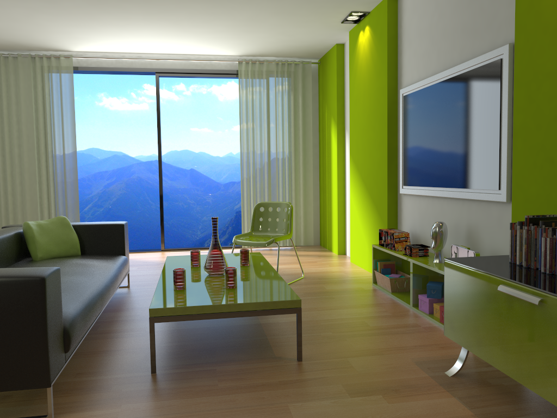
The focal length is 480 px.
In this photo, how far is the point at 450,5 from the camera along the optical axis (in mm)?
3525

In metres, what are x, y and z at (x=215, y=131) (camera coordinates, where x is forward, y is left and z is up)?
(12.74, 1.67, 2.03)

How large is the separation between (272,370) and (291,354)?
0.85 ft

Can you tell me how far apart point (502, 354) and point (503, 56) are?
5.92 ft

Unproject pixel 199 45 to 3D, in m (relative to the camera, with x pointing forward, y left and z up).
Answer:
(5.97, 0.97, 2.01)

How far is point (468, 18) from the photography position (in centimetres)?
330

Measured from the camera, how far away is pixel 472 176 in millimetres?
3242

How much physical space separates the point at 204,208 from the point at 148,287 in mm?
8412

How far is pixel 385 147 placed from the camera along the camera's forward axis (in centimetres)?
453

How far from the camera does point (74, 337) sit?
7.67 ft

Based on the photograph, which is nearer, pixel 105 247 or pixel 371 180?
pixel 105 247

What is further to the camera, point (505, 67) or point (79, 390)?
point (505, 67)

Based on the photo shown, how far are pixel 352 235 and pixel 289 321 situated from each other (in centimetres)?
234

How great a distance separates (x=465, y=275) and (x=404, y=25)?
279 centimetres

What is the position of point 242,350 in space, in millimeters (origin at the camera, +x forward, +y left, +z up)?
(2834, 212, -832)

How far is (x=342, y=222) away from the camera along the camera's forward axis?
612 cm

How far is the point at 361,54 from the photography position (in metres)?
5.08

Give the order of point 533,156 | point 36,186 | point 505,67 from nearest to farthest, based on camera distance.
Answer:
point 533,156
point 505,67
point 36,186

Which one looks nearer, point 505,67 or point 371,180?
point 505,67

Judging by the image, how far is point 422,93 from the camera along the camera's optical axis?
3.91 m

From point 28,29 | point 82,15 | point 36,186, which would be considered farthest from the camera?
point 36,186

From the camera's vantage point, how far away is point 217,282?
3.08 metres

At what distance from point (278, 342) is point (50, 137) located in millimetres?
4678
